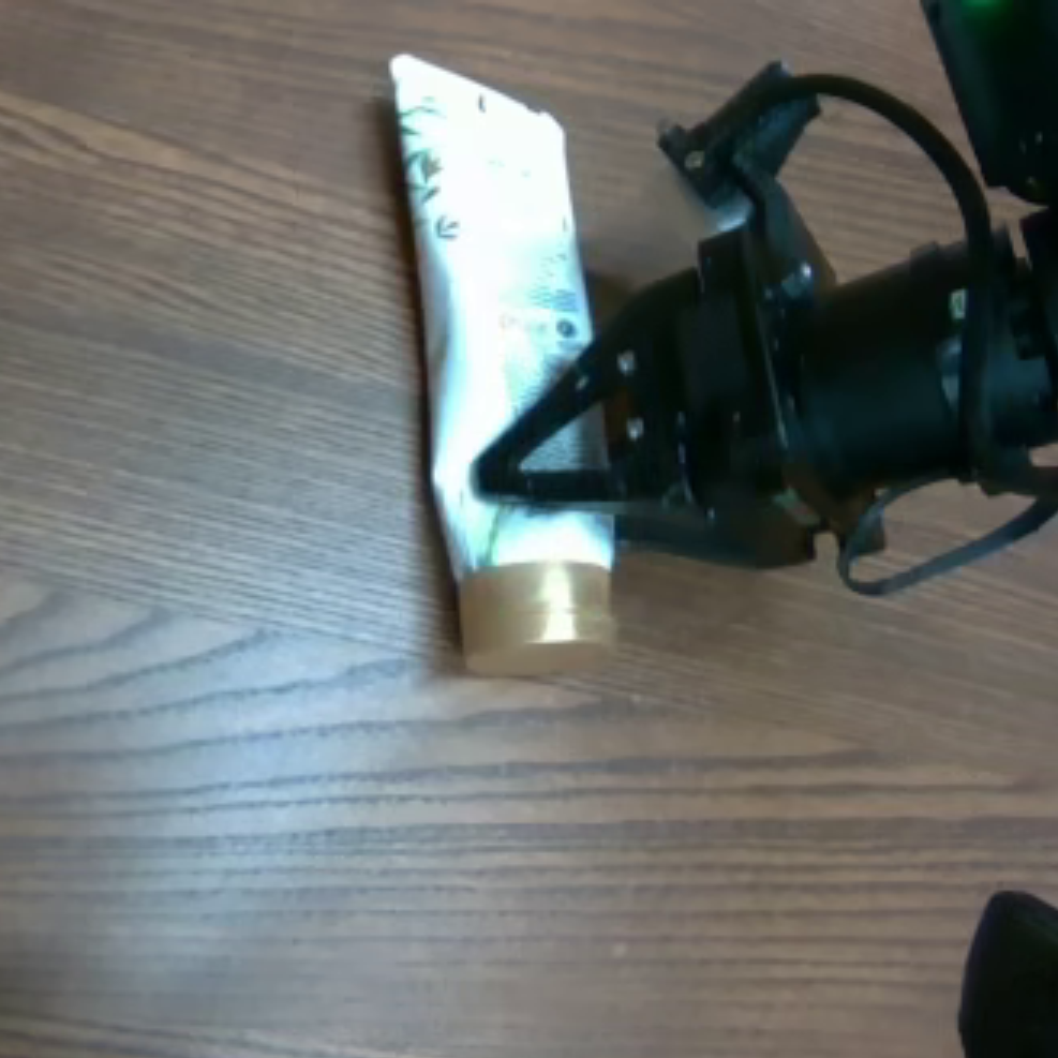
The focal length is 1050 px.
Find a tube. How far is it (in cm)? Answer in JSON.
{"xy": [483, 146], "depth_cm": 35.6}
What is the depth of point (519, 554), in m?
0.319
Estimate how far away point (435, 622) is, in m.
0.347
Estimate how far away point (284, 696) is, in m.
0.330
